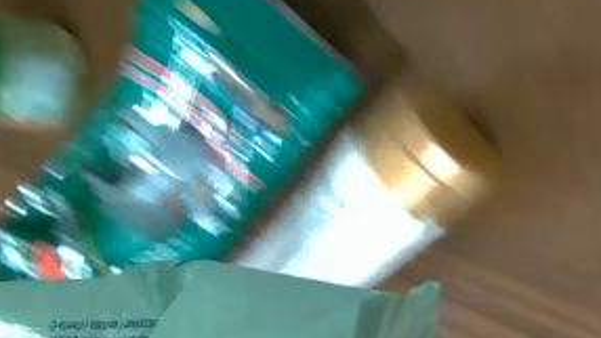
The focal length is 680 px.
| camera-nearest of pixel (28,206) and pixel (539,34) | pixel (539,34) |
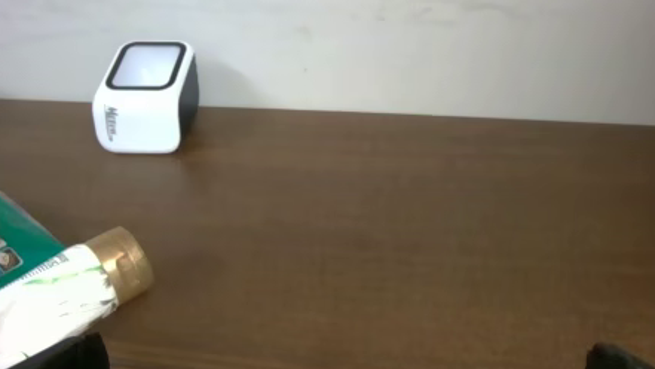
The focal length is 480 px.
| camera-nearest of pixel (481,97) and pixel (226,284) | pixel (226,284) |
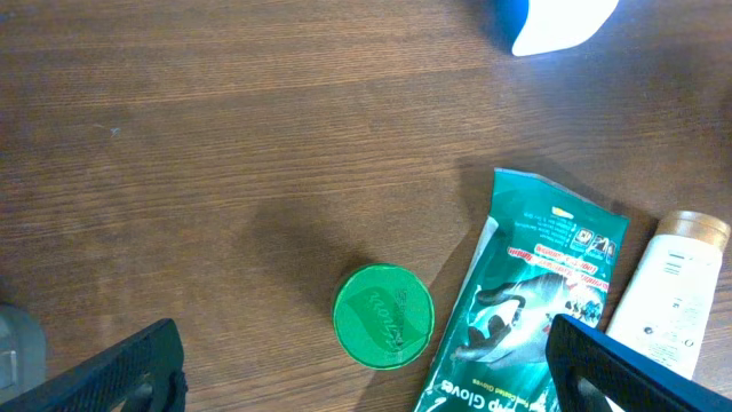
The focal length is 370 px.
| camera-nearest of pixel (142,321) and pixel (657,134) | pixel (142,321) |
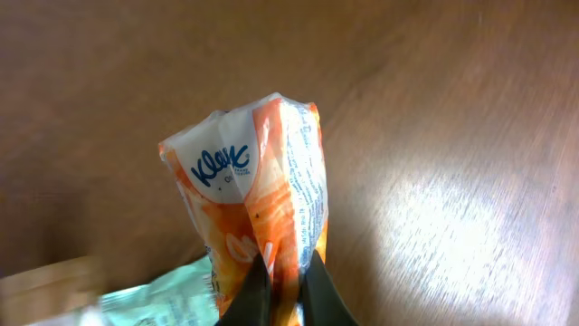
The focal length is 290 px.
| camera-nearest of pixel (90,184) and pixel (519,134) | pixel (90,184) |
